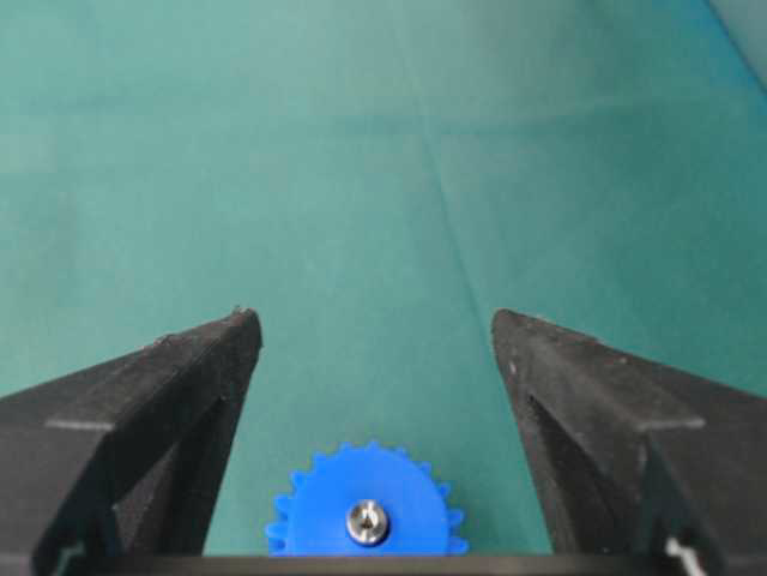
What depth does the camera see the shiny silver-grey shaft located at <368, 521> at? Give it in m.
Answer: It's 0.234 meters away.
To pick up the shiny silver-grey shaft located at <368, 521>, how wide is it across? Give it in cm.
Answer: Roughly 1.3 centimeters.
